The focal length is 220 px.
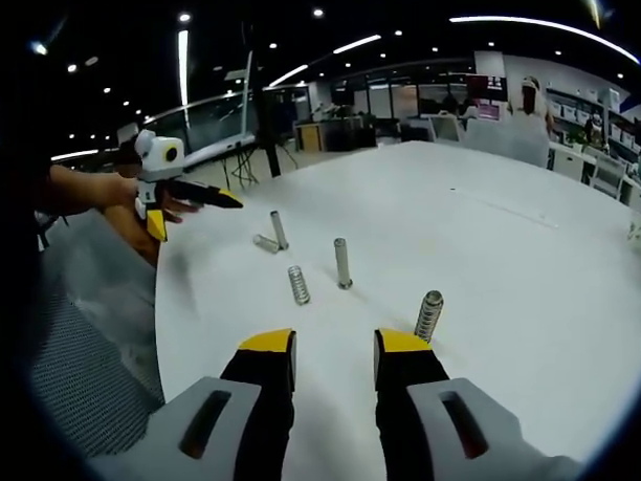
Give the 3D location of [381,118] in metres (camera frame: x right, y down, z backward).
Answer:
(1.561, -3.122, -4.943)

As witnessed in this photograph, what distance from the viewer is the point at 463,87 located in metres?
3.297

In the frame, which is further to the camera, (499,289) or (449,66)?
(449,66)

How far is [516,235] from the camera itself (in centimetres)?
24.9

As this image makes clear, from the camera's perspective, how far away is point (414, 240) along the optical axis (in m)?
0.290

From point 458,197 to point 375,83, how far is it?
5869 millimetres

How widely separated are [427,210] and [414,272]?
0.578ft

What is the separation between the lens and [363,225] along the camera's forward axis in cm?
34.6

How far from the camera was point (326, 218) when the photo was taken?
388mm

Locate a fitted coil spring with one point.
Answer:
(426, 316)

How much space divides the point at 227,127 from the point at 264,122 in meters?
5.127

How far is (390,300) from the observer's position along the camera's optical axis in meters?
0.210

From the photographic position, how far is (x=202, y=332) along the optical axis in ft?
0.661

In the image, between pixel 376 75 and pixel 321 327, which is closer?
pixel 321 327

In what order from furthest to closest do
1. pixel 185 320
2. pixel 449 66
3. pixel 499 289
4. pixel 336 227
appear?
pixel 449 66, pixel 336 227, pixel 185 320, pixel 499 289

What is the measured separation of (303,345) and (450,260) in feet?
0.651

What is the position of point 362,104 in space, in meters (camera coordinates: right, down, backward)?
(1.104, -3.604, -5.011)

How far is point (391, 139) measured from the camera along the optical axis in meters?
4.872
